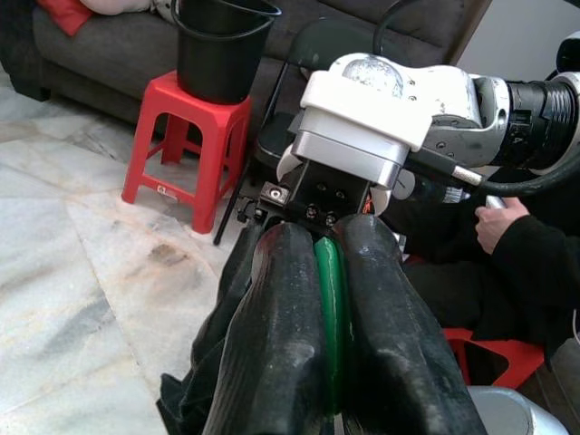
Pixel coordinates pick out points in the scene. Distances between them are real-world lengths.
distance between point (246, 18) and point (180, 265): 72.2 cm
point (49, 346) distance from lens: 83.1 cm
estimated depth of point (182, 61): 107.5 cm
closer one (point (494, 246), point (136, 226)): point (494, 246)
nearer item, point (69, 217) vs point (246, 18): point (246, 18)
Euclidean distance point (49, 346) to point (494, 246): 96.8 cm
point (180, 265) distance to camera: 113.0 cm
